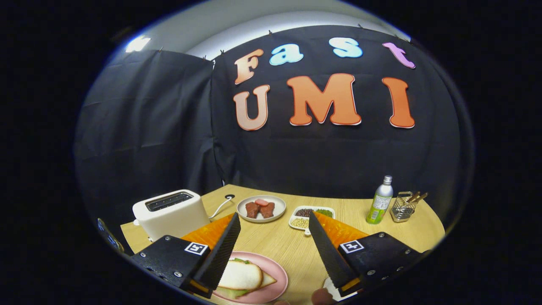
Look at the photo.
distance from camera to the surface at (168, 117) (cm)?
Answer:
73.6
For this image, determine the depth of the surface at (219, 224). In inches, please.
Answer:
4.4
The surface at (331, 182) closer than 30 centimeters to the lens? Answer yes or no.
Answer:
no
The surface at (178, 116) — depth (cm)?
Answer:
80.5
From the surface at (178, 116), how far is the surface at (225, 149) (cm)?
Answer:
50.0
